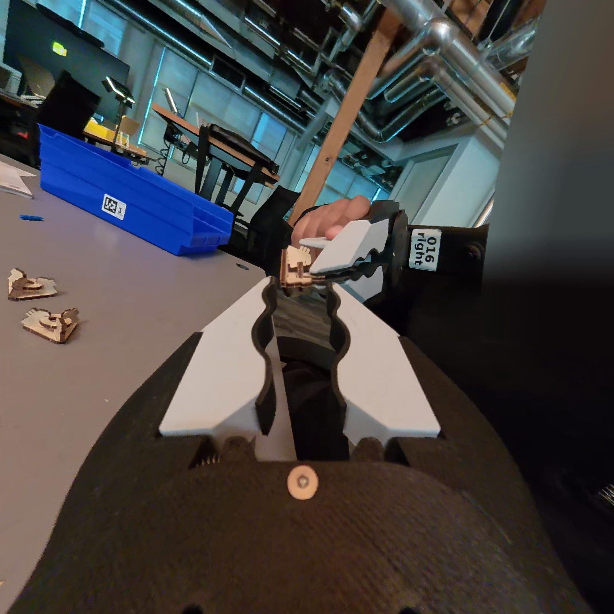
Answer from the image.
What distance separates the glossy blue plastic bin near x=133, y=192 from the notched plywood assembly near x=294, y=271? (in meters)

0.456 m

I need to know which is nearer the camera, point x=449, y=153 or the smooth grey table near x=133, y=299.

The smooth grey table near x=133, y=299 is closest.

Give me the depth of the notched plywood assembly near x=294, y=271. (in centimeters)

The camera is 14.7 cm from the notched plywood assembly near x=294, y=271.

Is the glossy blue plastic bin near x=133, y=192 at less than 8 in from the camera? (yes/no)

no

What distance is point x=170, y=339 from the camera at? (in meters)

I'd estimate 0.256 m.

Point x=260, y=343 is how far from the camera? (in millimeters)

About 94 mm.

